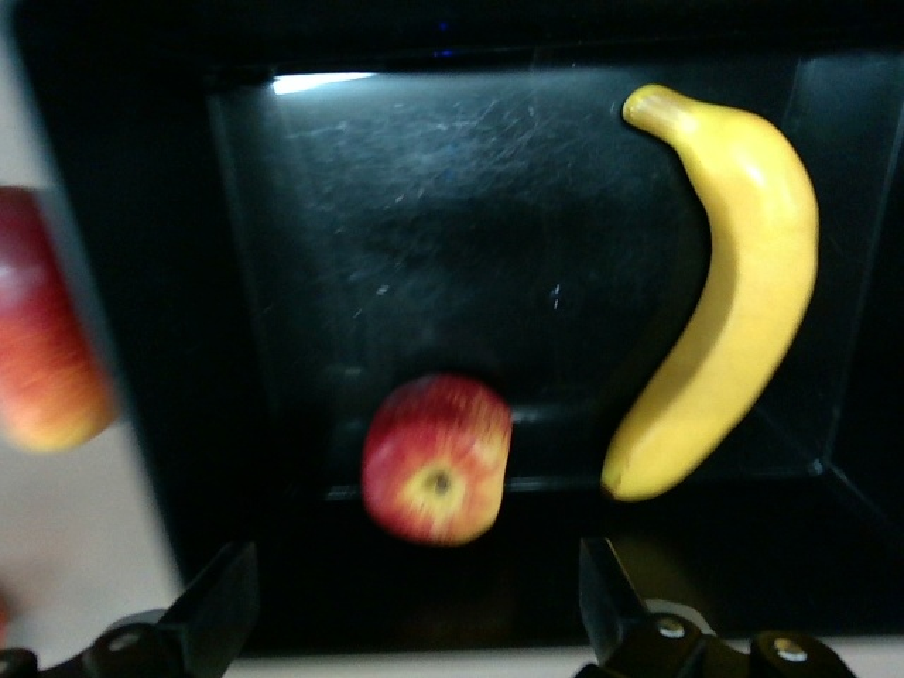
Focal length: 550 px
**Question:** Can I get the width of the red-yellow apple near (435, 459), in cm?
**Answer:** 6.2 cm

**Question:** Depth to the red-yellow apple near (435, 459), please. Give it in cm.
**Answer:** 22.8 cm

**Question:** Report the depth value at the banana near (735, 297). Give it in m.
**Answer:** 0.232 m

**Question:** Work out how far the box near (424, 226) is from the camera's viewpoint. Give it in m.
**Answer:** 0.255 m

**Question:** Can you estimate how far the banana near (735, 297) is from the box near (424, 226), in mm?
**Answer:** 140 mm

